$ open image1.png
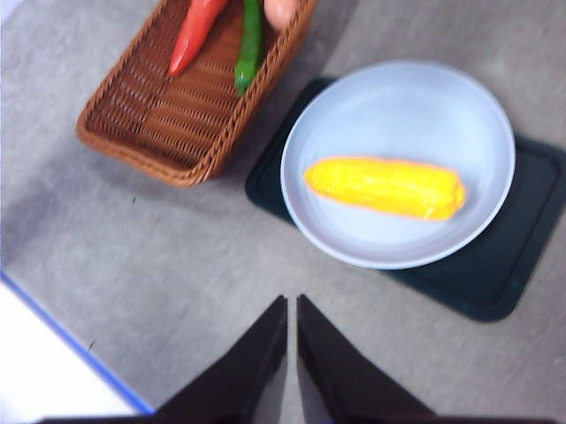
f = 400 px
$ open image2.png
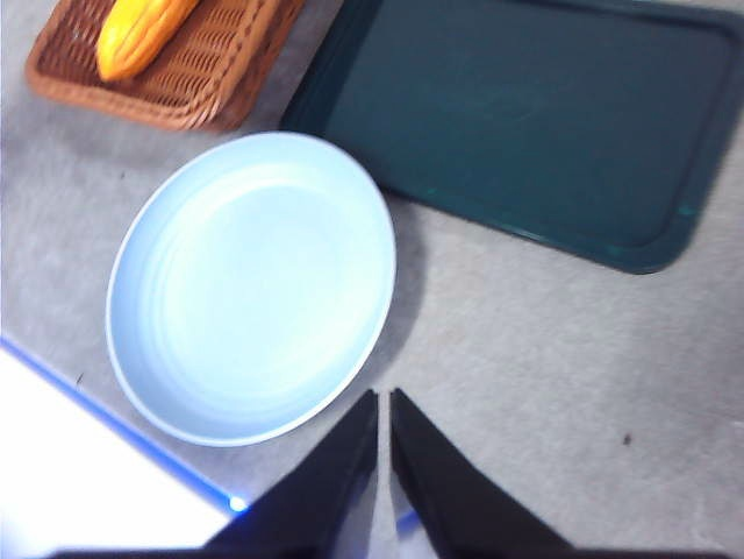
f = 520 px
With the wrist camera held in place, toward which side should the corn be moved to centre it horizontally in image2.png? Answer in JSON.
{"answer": "right"}

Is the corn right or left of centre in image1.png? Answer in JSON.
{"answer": "right"}

